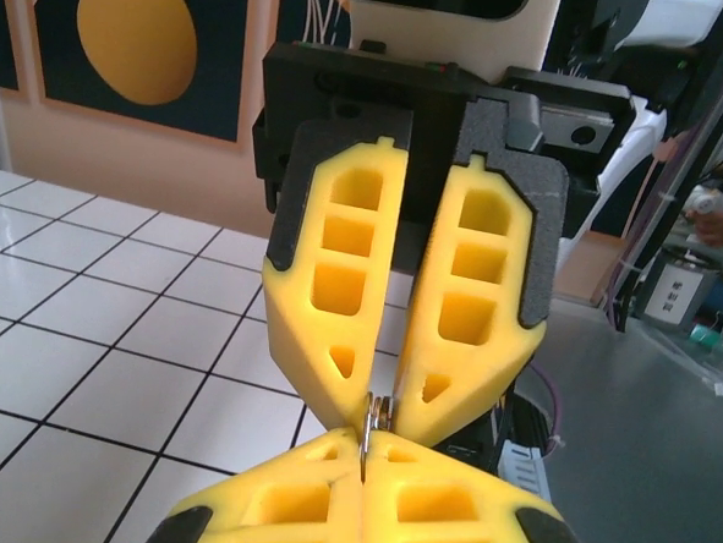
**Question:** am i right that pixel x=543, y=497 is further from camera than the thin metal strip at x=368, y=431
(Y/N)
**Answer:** Y

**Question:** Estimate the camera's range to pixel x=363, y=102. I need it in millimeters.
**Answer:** 123 millimeters

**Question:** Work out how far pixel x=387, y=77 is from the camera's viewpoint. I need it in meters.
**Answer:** 0.119 meters

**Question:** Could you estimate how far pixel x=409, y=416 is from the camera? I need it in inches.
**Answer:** 3.6 inches

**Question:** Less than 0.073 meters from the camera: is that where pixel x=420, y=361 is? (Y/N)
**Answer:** N

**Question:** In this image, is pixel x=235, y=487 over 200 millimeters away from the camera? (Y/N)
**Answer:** N

